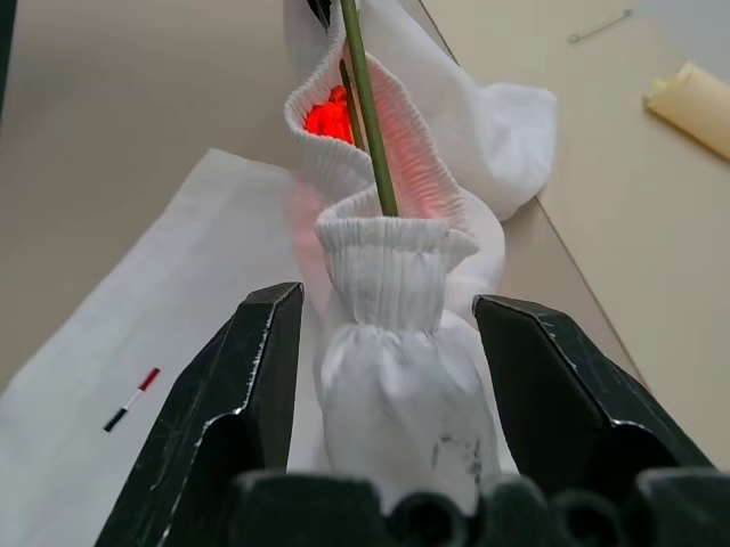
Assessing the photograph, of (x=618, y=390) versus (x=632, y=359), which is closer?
(x=618, y=390)

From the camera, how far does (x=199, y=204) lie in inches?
11.76

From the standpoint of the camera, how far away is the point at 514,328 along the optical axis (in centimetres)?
8.2

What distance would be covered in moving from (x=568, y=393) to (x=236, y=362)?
0.159 feet

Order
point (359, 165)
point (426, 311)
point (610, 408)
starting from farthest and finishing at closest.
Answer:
point (359, 165) > point (426, 311) > point (610, 408)

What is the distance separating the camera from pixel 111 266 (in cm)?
26.2

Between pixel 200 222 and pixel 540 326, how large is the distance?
0.846 feet

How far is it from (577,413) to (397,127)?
0.433ft

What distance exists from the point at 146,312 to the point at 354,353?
198mm

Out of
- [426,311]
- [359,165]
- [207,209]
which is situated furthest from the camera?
[207,209]

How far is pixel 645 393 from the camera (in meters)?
0.065

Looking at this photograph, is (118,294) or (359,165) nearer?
(359,165)

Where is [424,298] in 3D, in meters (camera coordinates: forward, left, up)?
(0.095, -0.013, -0.005)

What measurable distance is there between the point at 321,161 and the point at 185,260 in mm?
166

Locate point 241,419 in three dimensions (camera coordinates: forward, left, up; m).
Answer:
(0.059, 0.016, -0.019)

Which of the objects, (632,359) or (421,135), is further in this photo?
(632,359)

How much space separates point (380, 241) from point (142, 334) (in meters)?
0.197

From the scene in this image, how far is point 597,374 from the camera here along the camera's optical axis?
2.56 inches

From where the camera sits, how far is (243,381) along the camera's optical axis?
0.062 metres

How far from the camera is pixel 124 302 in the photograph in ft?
0.824

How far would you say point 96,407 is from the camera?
220mm

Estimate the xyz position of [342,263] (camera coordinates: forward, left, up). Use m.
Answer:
(0.096, 0.004, 0.002)

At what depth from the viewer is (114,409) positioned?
220mm
